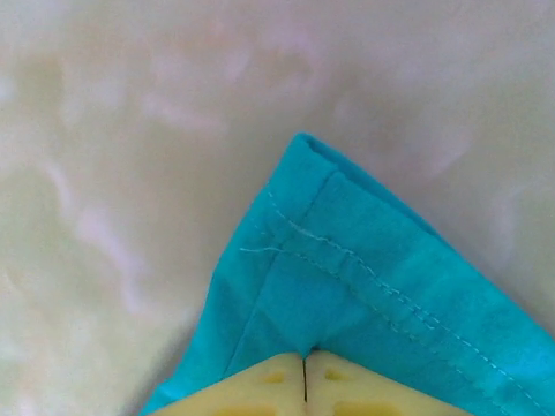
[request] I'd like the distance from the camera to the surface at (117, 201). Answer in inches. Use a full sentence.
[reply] The distance from the camera to the surface at (117, 201) is 4.1 in.
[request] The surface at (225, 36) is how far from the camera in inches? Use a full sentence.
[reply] The distance between the lens and the surface at (225, 36) is 3.6 in.
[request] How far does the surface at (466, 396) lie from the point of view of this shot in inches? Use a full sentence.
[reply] The depth at the surface at (466, 396) is 3.7 in.
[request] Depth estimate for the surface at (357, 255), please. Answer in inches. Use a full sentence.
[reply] In this image, the depth of the surface at (357, 255) is roughly 3.7 in.
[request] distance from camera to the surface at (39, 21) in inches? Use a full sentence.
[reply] The surface at (39, 21) sits 3.9 in from the camera.
